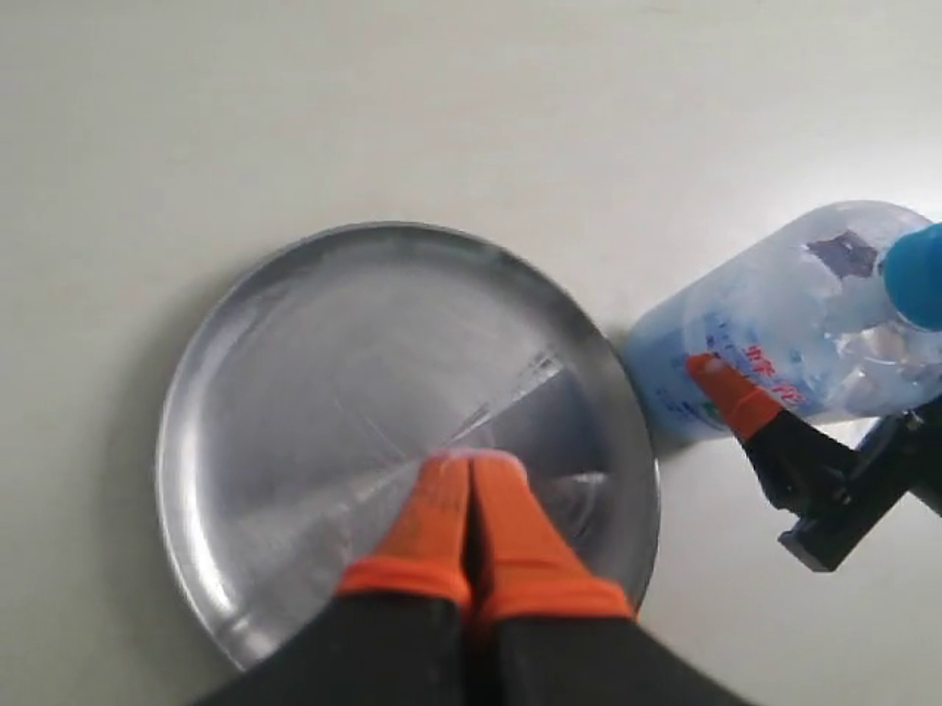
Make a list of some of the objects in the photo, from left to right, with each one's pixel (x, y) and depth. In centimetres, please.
- round metal plate: [300, 416]; 36.1 cm
- clear plastic bottle: [836, 314]; 27.2 cm

